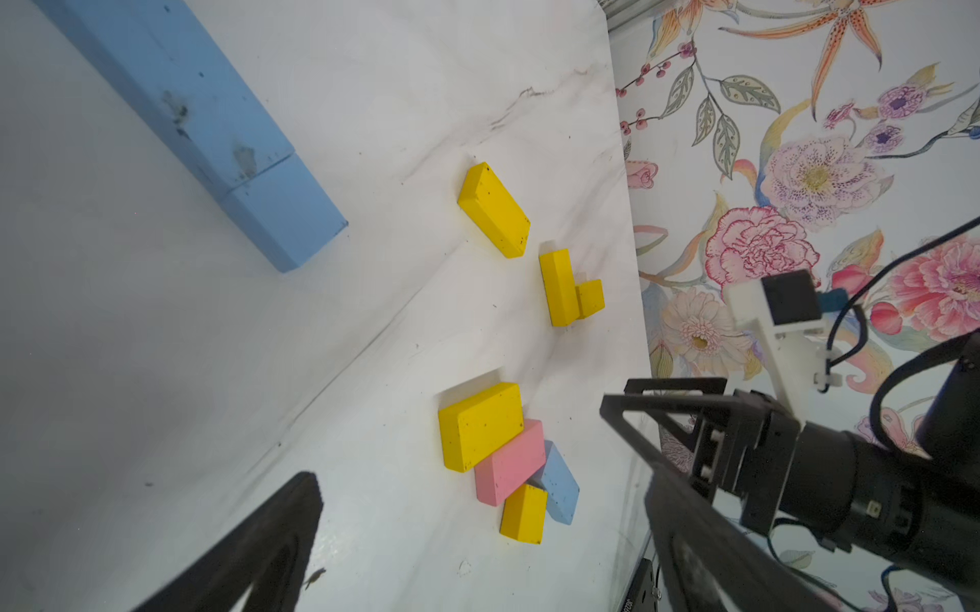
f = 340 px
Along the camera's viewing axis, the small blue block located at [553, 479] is 251 mm out.
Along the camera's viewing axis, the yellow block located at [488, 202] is 220 mm out.
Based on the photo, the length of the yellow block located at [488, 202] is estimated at 63 mm.
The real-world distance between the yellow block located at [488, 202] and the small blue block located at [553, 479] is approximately 190 mm.
